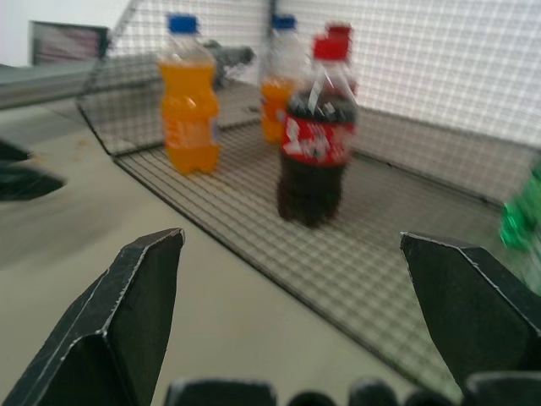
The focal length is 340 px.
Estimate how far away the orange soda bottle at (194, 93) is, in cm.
35.4
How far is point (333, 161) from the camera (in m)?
0.280
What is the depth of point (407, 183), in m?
0.388
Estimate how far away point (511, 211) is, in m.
0.285
